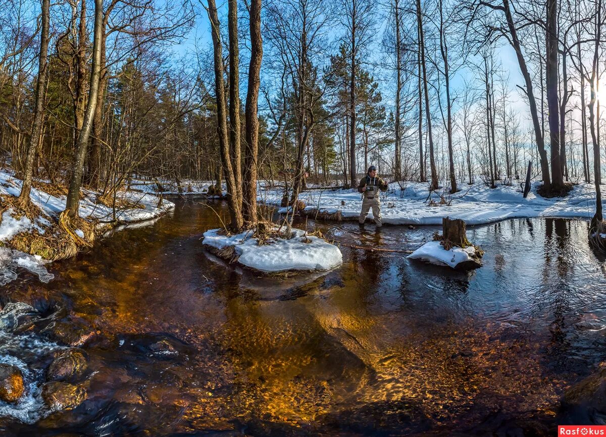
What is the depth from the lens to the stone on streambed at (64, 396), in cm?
259.6
